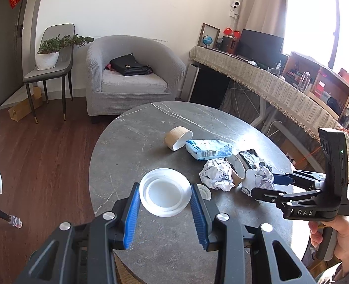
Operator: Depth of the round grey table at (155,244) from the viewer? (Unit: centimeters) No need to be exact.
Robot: 14 centimeters
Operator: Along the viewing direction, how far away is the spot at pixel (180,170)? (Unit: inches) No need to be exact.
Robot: 9 inches
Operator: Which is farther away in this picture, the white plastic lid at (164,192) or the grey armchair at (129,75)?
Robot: The grey armchair
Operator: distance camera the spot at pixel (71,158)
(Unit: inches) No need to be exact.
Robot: 31 inches
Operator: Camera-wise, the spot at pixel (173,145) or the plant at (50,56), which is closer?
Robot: The spot at pixel (173,145)
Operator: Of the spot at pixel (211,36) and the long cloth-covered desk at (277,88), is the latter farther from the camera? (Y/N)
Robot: N
